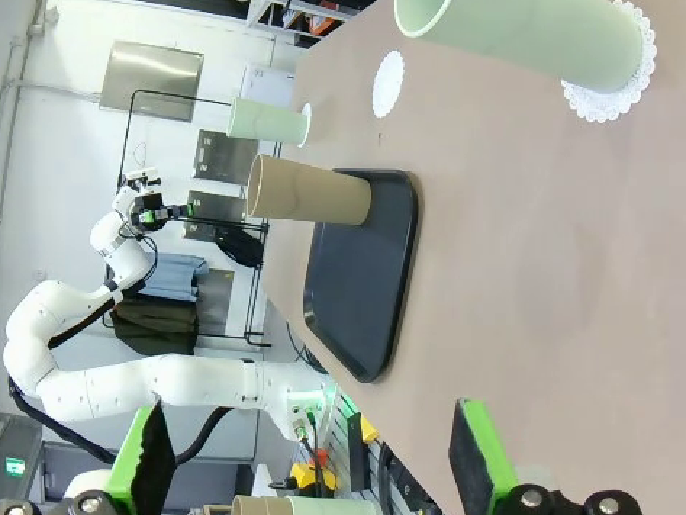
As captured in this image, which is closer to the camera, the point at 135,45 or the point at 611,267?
the point at 611,267

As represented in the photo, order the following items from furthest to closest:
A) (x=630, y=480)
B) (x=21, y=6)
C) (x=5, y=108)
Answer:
(x=5, y=108), (x=21, y=6), (x=630, y=480)

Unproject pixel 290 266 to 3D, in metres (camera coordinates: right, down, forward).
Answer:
(-0.106, 0.018, 1.068)

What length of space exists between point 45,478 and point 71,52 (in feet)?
13.43

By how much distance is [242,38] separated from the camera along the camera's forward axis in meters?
4.13

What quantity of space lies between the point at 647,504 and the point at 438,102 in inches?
17.95

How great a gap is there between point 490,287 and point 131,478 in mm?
388

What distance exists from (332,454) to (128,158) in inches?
143.81

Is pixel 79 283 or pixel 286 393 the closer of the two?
pixel 286 393

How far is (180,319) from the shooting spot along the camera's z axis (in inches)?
162.48

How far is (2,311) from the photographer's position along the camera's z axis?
12.953 ft

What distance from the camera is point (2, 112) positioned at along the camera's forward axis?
339.2cm

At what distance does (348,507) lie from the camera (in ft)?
2.82

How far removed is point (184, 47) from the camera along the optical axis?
4010 mm

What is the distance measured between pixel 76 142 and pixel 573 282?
435.5cm

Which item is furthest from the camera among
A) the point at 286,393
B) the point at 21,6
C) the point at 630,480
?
the point at 21,6

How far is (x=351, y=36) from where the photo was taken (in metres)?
0.88

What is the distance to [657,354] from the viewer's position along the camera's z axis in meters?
0.28

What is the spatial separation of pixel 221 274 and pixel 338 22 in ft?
7.66

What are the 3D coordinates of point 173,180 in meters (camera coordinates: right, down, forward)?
(-1.405, -0.646, 4.191)

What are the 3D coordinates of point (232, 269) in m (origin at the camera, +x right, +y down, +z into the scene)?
(-0.956, 0.100, 4.503)

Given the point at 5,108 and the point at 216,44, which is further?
the point at 216,44

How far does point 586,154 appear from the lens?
354mm
